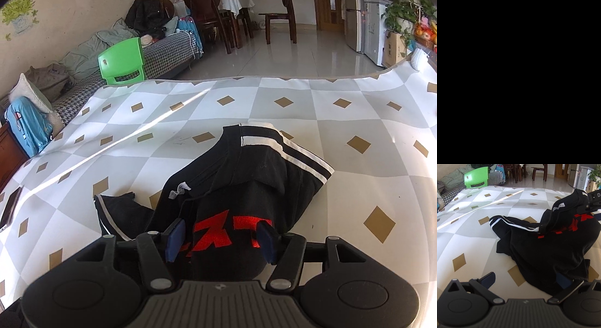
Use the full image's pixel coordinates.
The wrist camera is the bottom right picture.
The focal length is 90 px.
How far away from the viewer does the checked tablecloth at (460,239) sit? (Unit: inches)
It's roughly 10.6 in from the lens.
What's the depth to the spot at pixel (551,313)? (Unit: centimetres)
I'd estimate 4.3 cm.
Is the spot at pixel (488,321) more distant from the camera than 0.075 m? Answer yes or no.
No.
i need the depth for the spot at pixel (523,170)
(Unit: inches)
About 100.4 in.
